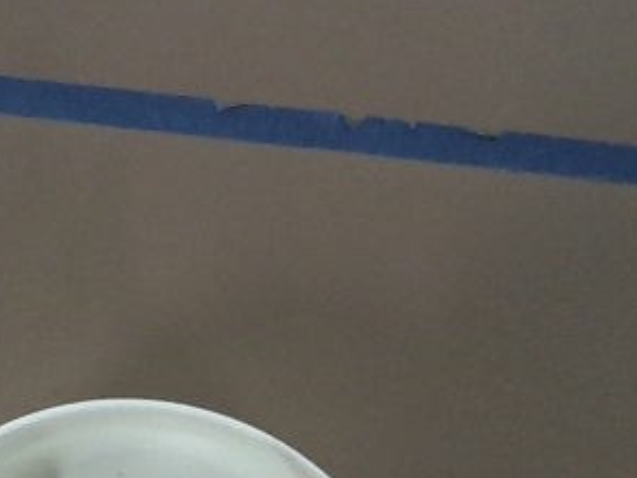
Question: what depth is the point at (92, 83) at
Measure in inches.
Answer: around 9.6 inches

Question: In three-dimensional space, how far apart are the point at (529, 311) and the point at (92, 83) (inches)?
Answer: around 4.7 inches

Question: What's the depth of the point at (566, 333) in this frame (inches)?
Answer: around 10.0 inches

Question: What's the length of the vector from the point at (177, 285) to the point at (125, 359) (inches)?
Answer: around 0.9 inches

